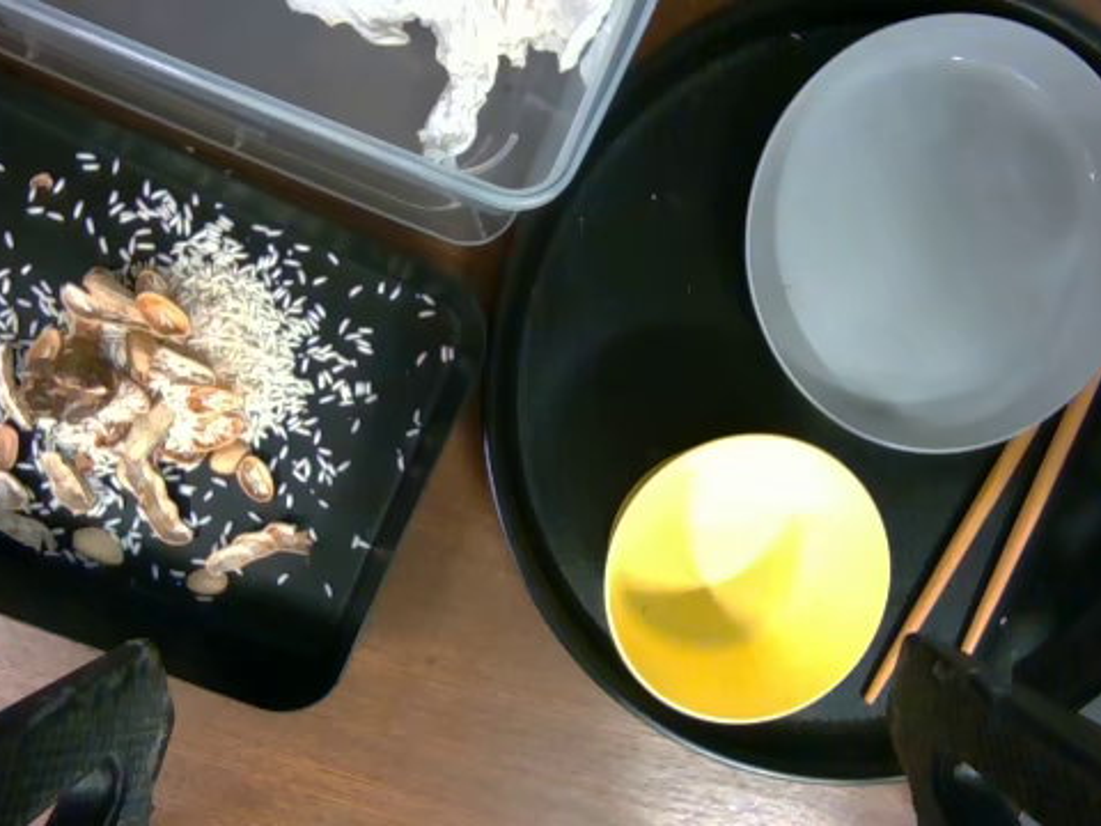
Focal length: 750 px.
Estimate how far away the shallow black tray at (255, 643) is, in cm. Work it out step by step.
Actual size: about 19.5 cm
Opposite edges: (7, 613), (198, 163)
Size in the image = sqrt((198 - 7)^2 + (613 - 163)^2) = 489 px
Depth = focal length * actual size / size in the image = 750 * 19.5 / 489 = 29.9 cm
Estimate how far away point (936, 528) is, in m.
0.358
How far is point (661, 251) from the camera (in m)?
0.330
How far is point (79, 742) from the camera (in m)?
0.076
